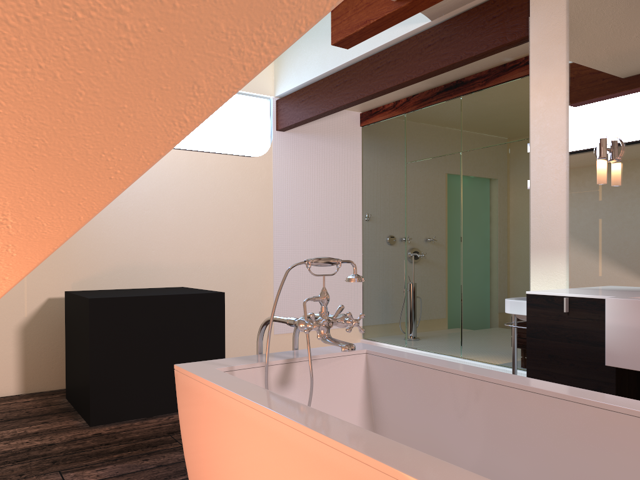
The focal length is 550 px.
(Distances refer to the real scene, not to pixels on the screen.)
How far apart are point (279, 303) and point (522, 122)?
264cm

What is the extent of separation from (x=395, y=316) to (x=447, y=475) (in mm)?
4514

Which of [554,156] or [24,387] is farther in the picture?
[24,387]

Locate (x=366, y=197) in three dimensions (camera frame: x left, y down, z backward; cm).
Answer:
(-48, -68, -577)

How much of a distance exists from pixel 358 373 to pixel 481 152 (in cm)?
300

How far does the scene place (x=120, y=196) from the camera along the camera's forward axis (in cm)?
446

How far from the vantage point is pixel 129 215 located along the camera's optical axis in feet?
14.7

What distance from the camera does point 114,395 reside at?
3381 mm

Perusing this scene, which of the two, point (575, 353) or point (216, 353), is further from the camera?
point (216, 353)

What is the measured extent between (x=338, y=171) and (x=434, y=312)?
1756 mm

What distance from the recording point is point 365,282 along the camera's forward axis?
19.0 feet

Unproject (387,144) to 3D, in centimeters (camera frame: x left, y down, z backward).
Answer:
(-67, -117, -550)

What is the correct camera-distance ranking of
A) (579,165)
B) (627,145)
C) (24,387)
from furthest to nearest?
(24,387) > (579,165) > (627,145)

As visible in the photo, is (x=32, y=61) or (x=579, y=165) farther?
(x=579, y=165)

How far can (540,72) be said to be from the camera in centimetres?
293

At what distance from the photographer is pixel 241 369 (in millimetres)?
1857

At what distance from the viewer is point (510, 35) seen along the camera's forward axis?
3.11 m

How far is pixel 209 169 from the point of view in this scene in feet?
16.0

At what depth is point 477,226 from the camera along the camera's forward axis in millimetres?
4567

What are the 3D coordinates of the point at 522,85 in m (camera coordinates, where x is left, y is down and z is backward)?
(-1.55, -1.35, -4.24)

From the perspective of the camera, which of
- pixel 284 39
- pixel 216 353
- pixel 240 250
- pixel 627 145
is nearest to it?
pixel 284 39

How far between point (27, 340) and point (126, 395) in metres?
1.21

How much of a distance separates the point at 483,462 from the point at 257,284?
366 cm
